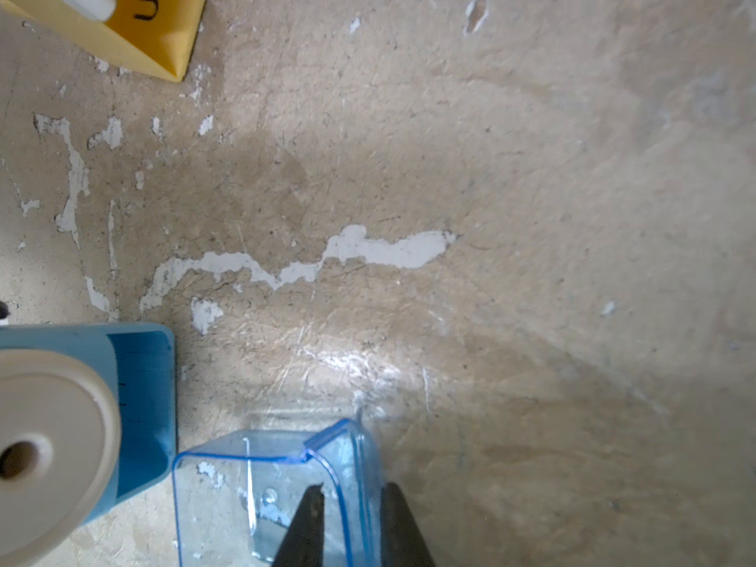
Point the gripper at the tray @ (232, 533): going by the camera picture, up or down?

The answer is down.

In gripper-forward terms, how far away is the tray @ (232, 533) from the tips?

The tray @ (232, 533) is 1.8 cm ahead.

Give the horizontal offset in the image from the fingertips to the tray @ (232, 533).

Around 4.5 cm to the left.

